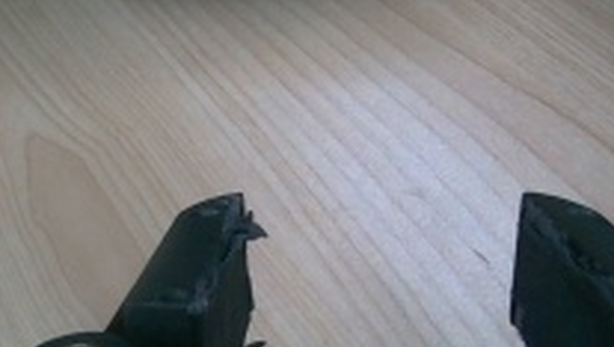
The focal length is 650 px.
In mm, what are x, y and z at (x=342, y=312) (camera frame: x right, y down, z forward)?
(9, 36, 165)

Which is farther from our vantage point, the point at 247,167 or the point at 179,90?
the point at 179,90

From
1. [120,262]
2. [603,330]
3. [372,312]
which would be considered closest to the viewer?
[603,330]

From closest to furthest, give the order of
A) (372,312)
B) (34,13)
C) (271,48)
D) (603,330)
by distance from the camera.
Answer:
(603,330) < (372,312) < (271,48) < (34,13)

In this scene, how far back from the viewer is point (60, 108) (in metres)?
0.224

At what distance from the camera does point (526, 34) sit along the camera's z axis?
194 millimetres

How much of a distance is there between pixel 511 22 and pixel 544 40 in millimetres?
12

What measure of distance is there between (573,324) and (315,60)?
0.467 ft

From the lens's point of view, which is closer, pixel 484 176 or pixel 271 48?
pixel 484 176

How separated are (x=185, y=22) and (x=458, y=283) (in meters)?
0.133

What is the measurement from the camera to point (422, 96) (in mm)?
192

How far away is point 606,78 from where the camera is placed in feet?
0.593

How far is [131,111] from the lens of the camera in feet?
0.707

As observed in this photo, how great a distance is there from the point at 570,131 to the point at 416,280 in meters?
0.060

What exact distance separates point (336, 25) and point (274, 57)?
0.023 m

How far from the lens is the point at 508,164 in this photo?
17.5 cm

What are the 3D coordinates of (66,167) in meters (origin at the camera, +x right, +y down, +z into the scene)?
(-0.077, -0.002, 0.210)

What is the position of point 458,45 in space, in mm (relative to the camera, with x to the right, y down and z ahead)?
(46, -39, 198)

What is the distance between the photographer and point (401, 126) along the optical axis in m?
0.189

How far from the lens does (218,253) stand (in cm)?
8.4

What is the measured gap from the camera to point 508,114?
18.2 centimetres

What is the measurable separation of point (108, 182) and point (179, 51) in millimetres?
52
